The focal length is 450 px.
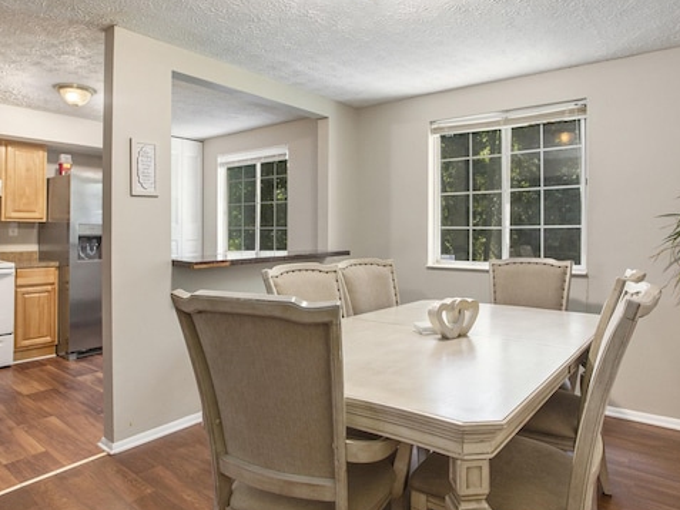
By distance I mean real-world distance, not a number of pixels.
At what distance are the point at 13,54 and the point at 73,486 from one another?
267cm

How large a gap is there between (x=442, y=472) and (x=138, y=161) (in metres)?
2.30

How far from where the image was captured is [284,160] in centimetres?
476

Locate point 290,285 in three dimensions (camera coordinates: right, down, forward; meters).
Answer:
(-0.25, 0.16, 2.33)

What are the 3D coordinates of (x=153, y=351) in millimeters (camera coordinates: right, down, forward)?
(-1128, 580, 2787)

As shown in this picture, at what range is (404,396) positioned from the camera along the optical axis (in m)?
1.21

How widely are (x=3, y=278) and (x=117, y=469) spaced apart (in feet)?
9.01

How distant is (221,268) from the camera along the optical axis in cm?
318

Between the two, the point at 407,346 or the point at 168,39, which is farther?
the point at 168,39

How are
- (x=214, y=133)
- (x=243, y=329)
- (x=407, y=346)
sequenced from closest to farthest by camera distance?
1. (x=243, y=329)
2. (x=407, y=346)
3. (x=214, y=133)

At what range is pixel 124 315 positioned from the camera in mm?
2632

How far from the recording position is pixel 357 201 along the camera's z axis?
427 cm

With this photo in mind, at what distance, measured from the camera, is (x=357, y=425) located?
1.21m

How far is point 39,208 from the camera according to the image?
4.64 m

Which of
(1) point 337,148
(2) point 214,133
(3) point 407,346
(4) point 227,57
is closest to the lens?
(3) point 407,346

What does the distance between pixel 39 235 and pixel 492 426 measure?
534 cm

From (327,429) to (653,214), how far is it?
277 centimetres

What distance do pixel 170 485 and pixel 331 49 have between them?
2602mm

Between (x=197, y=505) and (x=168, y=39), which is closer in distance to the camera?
(x=197, y=505)

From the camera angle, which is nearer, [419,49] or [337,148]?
[419,49]

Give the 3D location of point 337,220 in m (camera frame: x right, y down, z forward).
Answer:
(-0.02, -0.32, 4.10)

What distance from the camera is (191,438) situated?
275cm

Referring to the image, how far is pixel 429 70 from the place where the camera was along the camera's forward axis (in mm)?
3174
